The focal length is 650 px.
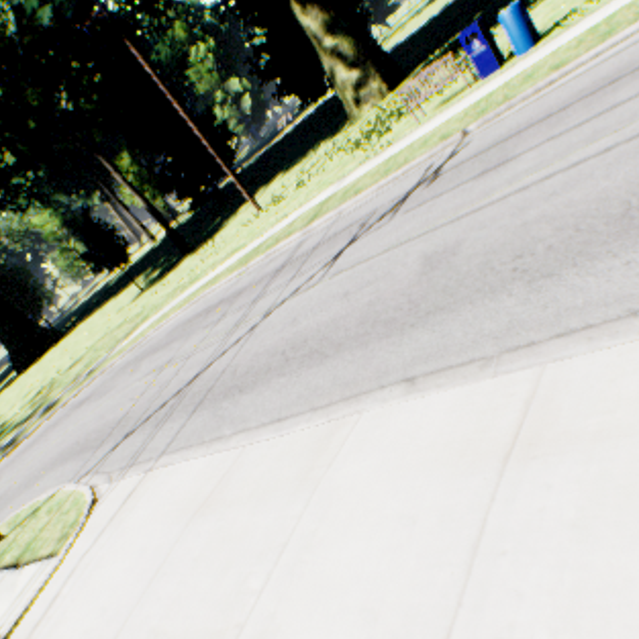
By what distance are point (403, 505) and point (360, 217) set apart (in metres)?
10.7

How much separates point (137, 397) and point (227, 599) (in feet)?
34.3

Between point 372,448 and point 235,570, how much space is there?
1.75 m

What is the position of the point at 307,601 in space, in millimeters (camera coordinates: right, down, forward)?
(-100, 2219, 4818)

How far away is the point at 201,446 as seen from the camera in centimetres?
953

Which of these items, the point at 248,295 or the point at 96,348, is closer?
the point at 248,295

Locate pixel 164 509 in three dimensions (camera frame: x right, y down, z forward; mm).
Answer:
(-2064, 2539, 8379)

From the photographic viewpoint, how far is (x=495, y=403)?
17.8 feet

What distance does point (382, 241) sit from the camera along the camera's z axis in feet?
39.8

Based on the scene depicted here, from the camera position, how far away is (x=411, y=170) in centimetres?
1554

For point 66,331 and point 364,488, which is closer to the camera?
point 364,488

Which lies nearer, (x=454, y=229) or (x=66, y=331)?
(x=454, y=229)

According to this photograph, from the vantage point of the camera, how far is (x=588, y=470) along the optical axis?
13.3 ft

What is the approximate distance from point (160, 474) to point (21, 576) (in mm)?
2945

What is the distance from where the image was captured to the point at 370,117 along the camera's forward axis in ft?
96.5

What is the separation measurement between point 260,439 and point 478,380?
3.33 meters

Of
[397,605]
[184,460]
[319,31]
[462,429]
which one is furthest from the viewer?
[319,31]

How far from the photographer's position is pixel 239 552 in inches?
240

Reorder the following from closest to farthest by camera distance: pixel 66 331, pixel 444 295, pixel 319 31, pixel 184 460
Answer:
1. pixel 444 295
2. pixel 184 460
3. pixel 319 31
4. pixel 66 331

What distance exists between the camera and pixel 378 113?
28.3m

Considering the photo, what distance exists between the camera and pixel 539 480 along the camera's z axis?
424cm

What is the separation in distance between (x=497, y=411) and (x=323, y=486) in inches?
71.4

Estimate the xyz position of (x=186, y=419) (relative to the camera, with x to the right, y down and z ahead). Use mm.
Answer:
(-2299, 1784, 11223)
